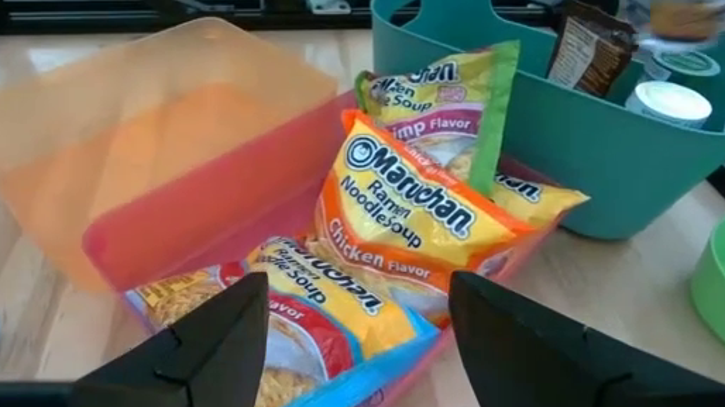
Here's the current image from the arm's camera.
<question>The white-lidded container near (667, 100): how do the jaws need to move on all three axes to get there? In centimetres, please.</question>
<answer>right: 22.0, then up: 1.9, then forward: 20.5</answer>
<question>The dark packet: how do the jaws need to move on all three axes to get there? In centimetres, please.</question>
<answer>right: 21.6, then up: 5.3, then forward: 30.0</answer>
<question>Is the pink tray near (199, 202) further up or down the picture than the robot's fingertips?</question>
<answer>Up.</answer>
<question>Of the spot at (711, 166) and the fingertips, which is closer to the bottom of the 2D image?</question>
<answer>The fingertips.</answer>
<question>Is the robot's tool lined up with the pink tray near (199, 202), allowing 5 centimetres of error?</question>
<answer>No.</answer>
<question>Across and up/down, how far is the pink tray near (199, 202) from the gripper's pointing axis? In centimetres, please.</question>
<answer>left: 8.9, then down: 4.8</answer>
